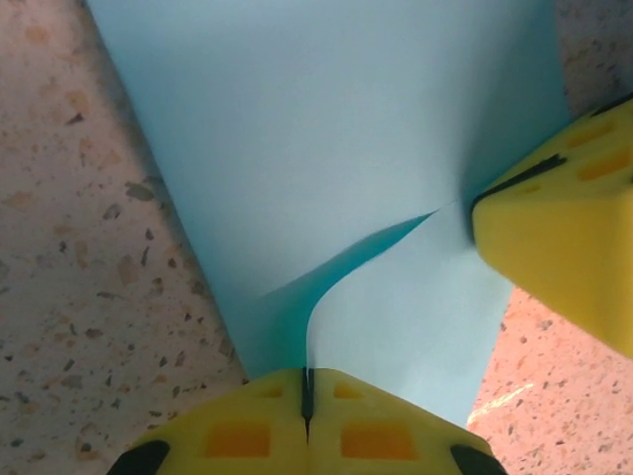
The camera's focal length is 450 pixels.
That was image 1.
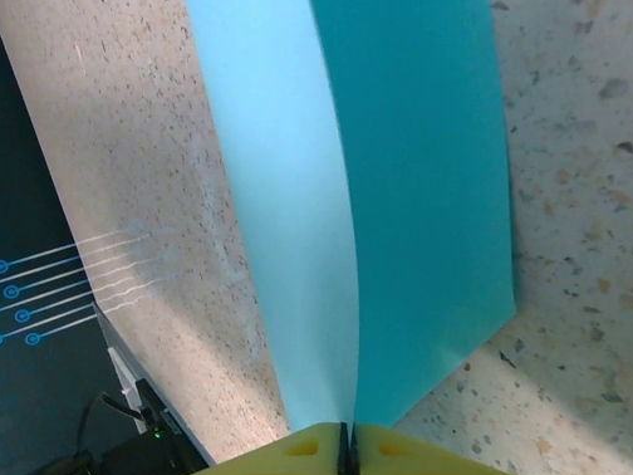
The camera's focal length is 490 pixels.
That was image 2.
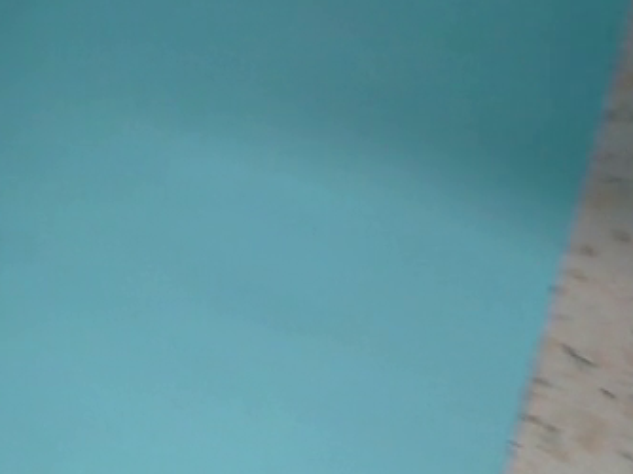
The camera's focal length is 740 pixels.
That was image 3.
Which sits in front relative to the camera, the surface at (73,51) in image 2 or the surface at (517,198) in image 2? The surface at (517,198) in image 2.
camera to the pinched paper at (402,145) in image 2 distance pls 7.2cm.
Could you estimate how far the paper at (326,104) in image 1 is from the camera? 9.1cm.
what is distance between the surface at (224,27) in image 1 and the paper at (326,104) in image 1 2.4cm.
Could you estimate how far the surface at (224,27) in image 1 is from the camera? 8.0cm.
